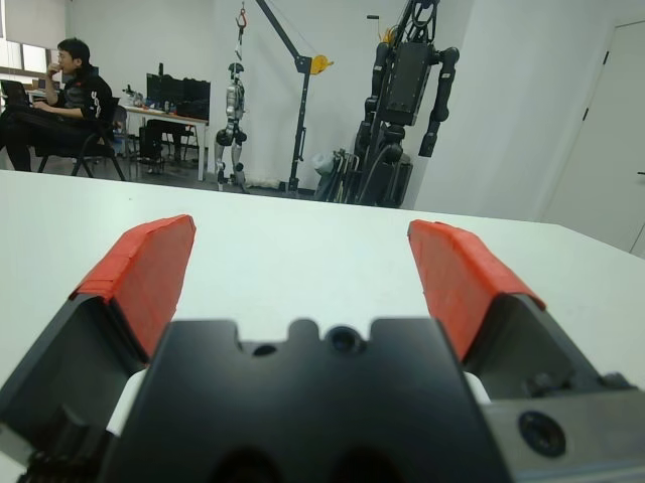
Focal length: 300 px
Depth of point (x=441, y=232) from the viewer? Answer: ~0.11 m
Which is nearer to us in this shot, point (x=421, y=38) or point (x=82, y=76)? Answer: point (x=421, y=38)
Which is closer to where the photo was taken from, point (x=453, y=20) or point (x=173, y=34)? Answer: point (x=453, y=20)
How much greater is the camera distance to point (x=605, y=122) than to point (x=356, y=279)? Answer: ~1.85 m
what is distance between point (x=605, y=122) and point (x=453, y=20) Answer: ~1.38 m
